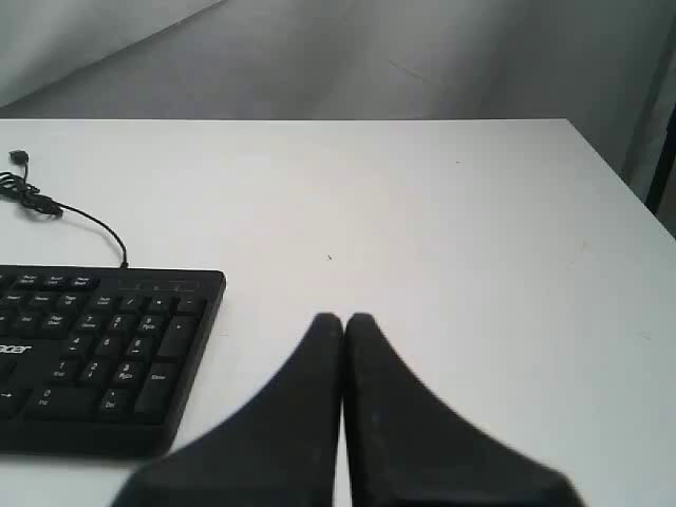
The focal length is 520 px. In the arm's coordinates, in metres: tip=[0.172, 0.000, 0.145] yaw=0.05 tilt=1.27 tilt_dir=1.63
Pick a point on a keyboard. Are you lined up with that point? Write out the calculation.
Keyboard: pixel (101, 343)
Where the gripper would land if lowered straight down: below the image
Offset right in the image ≈ -0.145 m
Offset up in the image ≈ 0.138 m
Image right, in the arm's axes = (cos(yaw), sin(yaw)) = (cos(0.05), sin(0.05)) = (0.999, 0.050)
Image up, in the arm's axes = (-sin(yaw), cos(yaw)) = (-0.050, 0.999)
Move = offset right × image right + offset up × image up = -0.145 × (0.999, 0.050) + 0.138 × (-0.050, 0.999) = (-0.152, 0.131) m
Goal = tip + move = (0.172, 0.000) + (-0.152, 0.131) = (0.020, 0.131) m
Distance to move = √((-0.152)² + 0.131²) = 0.201 m
Lined up (within 0.02 m)? 0.201 ≥ 0.02, so no
